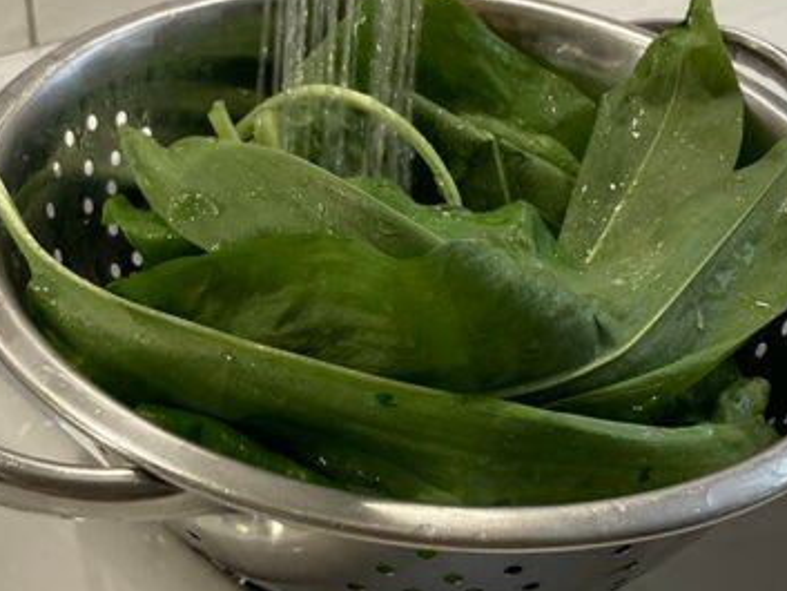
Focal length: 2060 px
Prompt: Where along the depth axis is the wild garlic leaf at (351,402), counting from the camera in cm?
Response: approx. 50.1 cm

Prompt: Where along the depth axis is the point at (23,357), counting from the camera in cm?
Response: approx. 50.8 cm

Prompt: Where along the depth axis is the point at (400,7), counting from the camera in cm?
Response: approx. 67.0 cm

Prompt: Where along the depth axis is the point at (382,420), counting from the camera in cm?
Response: approx. 50.0 cm

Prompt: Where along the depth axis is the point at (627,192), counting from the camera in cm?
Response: approx. 62.0 cm

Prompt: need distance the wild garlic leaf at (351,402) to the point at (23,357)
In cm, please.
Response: approx. 8.2 cm

